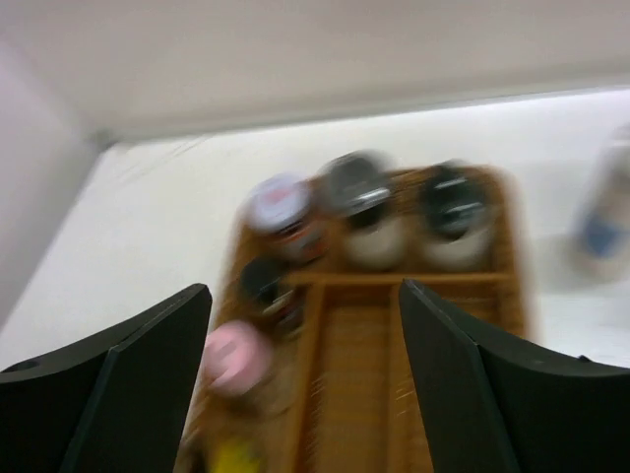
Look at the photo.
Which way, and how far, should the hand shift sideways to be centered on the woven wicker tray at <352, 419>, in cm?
right 4 cm
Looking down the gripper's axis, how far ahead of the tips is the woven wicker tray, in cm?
2 cm
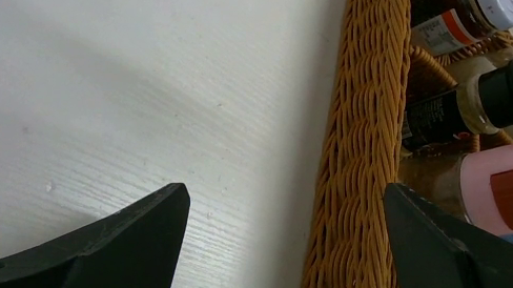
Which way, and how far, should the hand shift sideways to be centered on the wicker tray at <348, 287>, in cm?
right 3 cm
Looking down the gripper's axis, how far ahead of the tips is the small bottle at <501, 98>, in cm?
10 cm
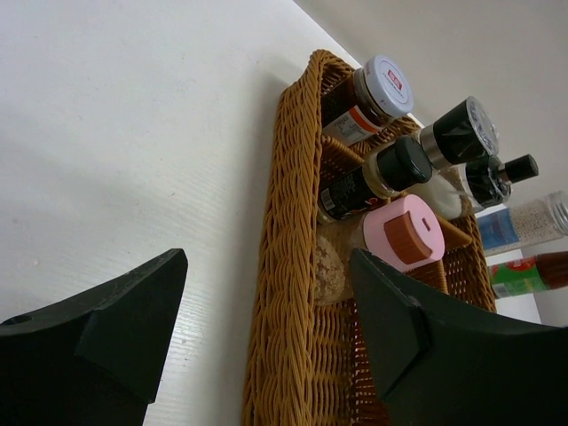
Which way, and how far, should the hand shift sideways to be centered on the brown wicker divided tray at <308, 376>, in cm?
right 2 cm
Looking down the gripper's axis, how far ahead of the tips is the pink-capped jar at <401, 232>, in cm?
5 cm
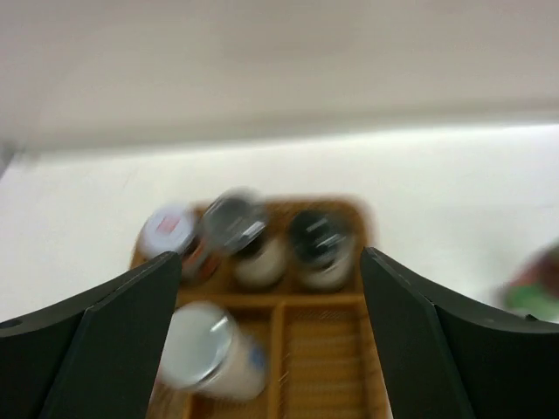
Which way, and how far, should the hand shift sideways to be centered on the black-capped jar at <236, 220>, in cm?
left 4 cm
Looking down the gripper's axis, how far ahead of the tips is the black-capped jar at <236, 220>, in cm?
13 cm
